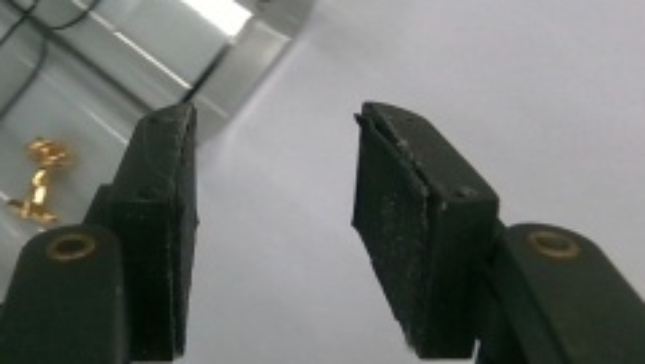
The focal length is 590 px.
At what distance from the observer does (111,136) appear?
0.565ft

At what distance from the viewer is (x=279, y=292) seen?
0.173m

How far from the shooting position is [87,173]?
17.1cm

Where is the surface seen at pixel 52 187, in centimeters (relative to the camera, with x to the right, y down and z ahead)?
(-8.2, 0.2, 17.0)

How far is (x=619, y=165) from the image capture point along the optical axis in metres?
0.179

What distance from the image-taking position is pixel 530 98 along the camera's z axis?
18.1 cm

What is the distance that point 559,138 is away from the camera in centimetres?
18.0

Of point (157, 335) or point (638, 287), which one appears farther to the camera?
point (638, 287)

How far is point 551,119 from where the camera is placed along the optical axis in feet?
0.591

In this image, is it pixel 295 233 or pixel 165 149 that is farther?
pixel 295 233

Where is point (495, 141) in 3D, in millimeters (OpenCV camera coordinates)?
(50, -12, 179)

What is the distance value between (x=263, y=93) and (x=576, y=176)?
94 mm

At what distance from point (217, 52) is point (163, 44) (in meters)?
0.017

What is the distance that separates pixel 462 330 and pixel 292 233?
0.332 feet

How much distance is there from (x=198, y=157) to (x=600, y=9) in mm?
129

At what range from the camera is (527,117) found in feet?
0.591

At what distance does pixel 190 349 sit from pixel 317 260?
0.147 ft

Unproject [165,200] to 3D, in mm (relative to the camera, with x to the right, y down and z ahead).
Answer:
(-20, 2, 73)

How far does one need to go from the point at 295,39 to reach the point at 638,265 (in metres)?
0.116

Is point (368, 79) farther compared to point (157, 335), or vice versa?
point (368, 79)

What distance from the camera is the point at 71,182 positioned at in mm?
170
